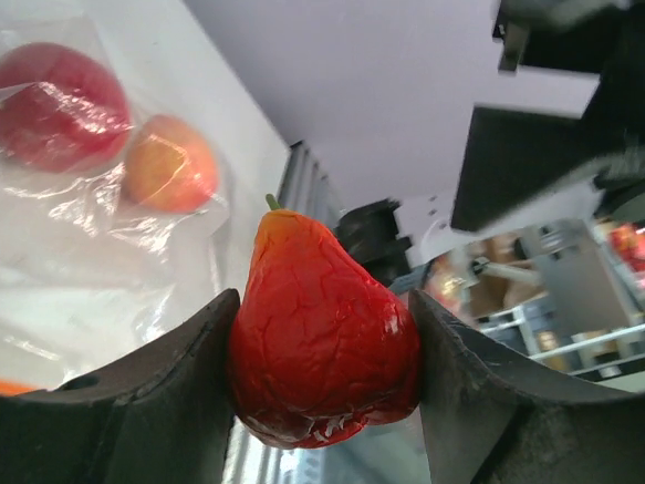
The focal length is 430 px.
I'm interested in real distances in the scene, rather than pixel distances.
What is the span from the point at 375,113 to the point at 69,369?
594 mm

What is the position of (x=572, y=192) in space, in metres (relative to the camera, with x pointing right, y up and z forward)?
(0.237, 0.047, 0.400)

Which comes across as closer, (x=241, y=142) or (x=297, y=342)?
(x=297, y=342)

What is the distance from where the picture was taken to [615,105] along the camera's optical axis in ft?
0.633

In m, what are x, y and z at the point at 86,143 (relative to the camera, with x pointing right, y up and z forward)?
(-0.144, 0.060, 0.265)

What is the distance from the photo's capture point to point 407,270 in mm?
460

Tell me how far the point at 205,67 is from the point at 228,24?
12.4 centimetres

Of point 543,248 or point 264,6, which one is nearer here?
point 264,6

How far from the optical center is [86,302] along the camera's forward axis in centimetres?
27.8

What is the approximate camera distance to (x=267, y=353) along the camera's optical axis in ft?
0.335

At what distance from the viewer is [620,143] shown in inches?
7.38

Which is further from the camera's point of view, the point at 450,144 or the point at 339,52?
the point at 450,144

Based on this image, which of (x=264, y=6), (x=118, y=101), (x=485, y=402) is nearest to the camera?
(x=485, y=402)

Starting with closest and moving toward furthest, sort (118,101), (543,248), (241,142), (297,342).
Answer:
(297,342) → (118,101) → (241,142) → (543,248)

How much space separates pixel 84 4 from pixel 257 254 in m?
0.395

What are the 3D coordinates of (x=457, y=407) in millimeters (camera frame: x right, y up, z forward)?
(28, -34, 87)

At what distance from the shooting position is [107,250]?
30.5 cm

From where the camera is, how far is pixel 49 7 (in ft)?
1.170

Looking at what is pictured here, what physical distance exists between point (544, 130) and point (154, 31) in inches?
17.60

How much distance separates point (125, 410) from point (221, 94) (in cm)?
56.1

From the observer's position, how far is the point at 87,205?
299 millimetres

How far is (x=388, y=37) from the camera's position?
64.1cm

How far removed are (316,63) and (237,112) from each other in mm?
169
